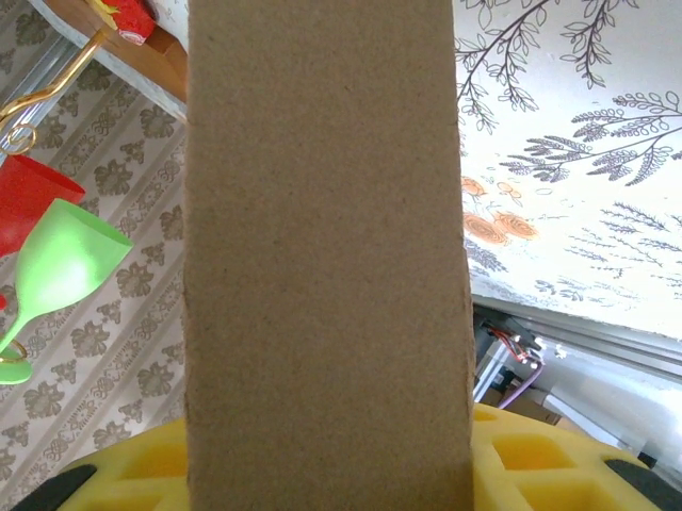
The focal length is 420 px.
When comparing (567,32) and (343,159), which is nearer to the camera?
(343,159)

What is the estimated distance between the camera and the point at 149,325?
0.785m

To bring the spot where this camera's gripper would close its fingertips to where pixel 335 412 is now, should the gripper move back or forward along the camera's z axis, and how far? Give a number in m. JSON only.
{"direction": "back", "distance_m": 0.034}

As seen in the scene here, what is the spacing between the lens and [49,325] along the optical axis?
0.753m

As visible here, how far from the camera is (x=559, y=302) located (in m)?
0.318

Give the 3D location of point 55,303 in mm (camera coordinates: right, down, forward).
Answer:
(-282, 48, 402)

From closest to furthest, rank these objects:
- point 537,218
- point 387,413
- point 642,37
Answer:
1. point 387,413
2. point 642,37
3. point 537,218

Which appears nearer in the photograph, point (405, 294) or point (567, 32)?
point (405, 294)

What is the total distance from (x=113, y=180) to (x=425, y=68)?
0.838 metres

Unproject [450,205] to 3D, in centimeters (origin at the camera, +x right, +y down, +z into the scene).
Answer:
(1.6, -0.7, 6.2)

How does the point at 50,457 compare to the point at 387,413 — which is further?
the point at 50,457

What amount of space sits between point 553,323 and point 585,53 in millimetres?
320

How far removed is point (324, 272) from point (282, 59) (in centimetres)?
3.2

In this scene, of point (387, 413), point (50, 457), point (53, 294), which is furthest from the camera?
point (50, 457)

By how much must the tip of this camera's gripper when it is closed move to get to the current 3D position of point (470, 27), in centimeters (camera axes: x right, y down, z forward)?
(4.0, -10.9, 4.0)

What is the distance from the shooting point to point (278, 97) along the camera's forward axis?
6.1 cm

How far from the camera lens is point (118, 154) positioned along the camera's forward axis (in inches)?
30.24

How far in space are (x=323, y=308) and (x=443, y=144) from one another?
31mm

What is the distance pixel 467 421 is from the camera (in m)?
0.061

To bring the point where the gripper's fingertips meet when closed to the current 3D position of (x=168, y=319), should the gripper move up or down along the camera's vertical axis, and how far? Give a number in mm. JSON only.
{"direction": "down", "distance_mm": 88}

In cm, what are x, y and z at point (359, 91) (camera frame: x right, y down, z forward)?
(0.2, -2.5, 6.3)

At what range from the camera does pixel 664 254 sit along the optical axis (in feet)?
0.579

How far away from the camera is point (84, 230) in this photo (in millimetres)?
385

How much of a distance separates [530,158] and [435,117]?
132mm

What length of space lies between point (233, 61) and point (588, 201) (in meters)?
0.168

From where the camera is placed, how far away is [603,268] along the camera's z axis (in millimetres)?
224

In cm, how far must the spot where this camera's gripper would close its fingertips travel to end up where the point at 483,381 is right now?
76.9
